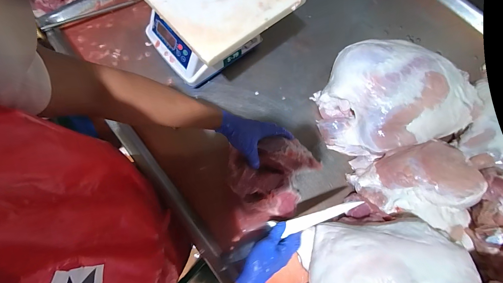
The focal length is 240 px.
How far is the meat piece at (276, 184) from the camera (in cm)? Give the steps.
Endpoints: (263, 139), (263, 225)
Actual size ≈ 19.8 cm
Size in the image = 225 − 139 = 86 px
Distance = focal length × actual size ÷ size in the image = 240 × 19.8 ÷ 86 = 55.3 cm
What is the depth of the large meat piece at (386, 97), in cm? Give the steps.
Endpoints: (312, 99), (479, 99)
Actual size ≈ 43.8 cm
Size in the image = 479 − 312 = 167 px
Distance = focal length × actual size ÷ size in the image = 240 × 43.8 ÷ 167 = 62.9 cm
